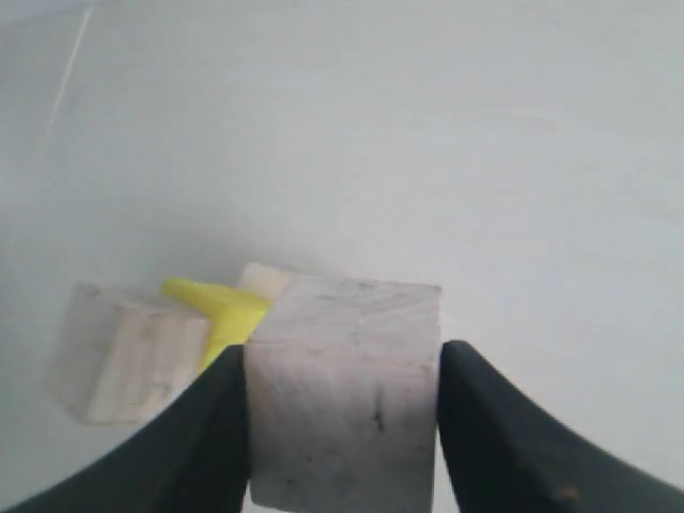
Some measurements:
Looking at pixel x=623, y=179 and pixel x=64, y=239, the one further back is pixel x=64, y=239.
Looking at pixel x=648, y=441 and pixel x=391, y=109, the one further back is pixel x=391, y=109.
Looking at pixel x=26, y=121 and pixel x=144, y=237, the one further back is pixel x=26, y=121.
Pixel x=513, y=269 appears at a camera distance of 12.6 in.
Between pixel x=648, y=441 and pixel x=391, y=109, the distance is 10.7 in.
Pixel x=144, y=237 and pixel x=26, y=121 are 18.1 in apart.
